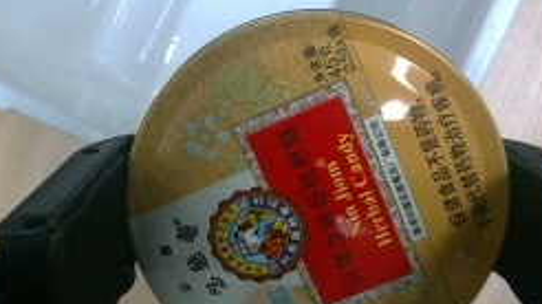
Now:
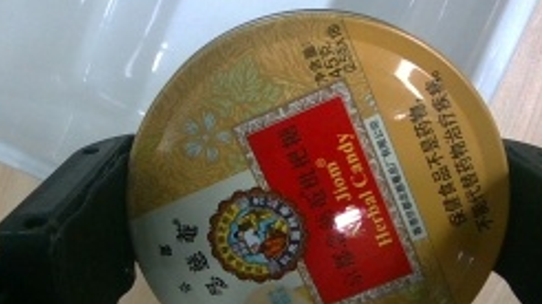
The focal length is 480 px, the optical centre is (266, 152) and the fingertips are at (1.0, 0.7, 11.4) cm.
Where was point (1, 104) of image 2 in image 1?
[26, 72]
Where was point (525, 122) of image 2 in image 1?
[529, 106]
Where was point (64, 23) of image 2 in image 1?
[81, 16]
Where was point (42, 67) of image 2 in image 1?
[64, 48]
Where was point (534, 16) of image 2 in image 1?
[536, 1]
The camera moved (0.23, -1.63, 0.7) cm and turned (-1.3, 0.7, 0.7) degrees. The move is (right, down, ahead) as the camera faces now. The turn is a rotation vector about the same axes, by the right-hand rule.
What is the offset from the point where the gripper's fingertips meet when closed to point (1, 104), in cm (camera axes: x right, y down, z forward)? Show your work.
Match in image 1: (26, 72)
Lens distortion: small
Without the rotation = (26, 72) rotated by (1.3, -0.7, -0.7) degrees = (17, 63)
Disparity in y = 63 - 104 = -41 px
Pixels from centre = 63 - 152 = -89 px
Depth = (focal length * move down - pixels from centre * move ahead) / disparity = (480 * (-1.63) - (-89) * 0.7) / (-41) = (-782.4 - (-62.3)) / (-41) = -720.1 / (-41) = 17.6 cm
Right of the camera = (x - centre x) * depth / focal length = (1 - 266) * 17.6 / 480 = -9.7 cm
Down from the camera = (y - centre y) * depth / focal length = (104 - 152) * 17.6 / 480 = -1.8 cm
From the fingertips = (right, down, depth) - fingertips = (-9.7, -1.8, 17.6) - (1.0, 0.7, 11.4) = (-10.7, -2.5, 6.2) cm
If I closed now, would that point be between the fingertips? no
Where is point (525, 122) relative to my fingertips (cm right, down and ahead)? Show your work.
Match in image 1: (529, 106)
Lens distortion: small
Without the rotation = (529, 106) rotated by (1.3, -0.7, -0.7) degrees = (521, 92)
Disparity in y = 92 - 122 = -30 px
Pixels from centre = 92 - 152 = -60 px
Depth = (focal length * move down - pixels from centre * move ahead) / disparity = (480 * (-1.63) - (-60) * 0.7) / (-30) = (-782.4 - (-42)) / (-30) = -740.4 / (-30) = 24.7 cm
Right of the camera = (x - centre x) * depth / focal length = (525 - 266) * 24.7 / 480 = 13.3 cm
Down from the camera = (y - centre y) * depth / focal length = (122 - 152) * 24.7 / 480 = -1.5 cm
From the fingertips = (right, down, depth) - fingertips = (13.3, -1.5, 24.7) - (1.0, 0.7, 11.4) = (12.3, -2.2, 13.3) cm
If I closed now, would that point be between the fingertips? no
